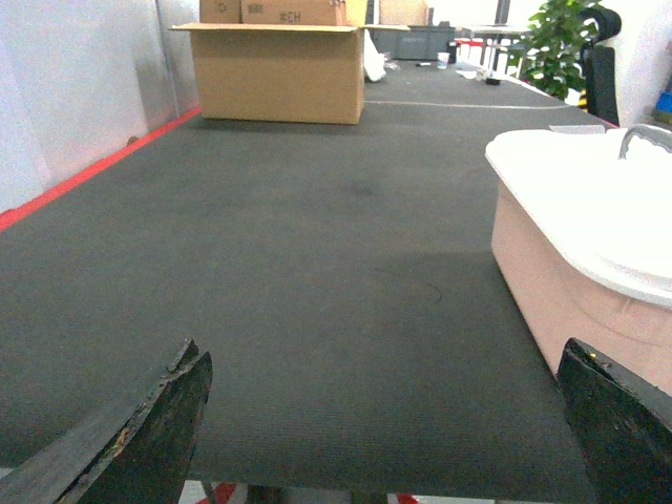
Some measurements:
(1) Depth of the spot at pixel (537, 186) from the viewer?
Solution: approx. 36.8 cm
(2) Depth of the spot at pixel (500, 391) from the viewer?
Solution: approx. 37.0 cm
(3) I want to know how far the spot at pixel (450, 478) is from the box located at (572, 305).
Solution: approx. 16.3 cm
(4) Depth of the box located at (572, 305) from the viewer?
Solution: approx. 32.4 cm
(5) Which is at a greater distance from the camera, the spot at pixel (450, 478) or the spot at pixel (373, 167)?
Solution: the spot at pixel (373, 167)
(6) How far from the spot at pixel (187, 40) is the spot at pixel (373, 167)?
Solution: approx. 87.9 cm
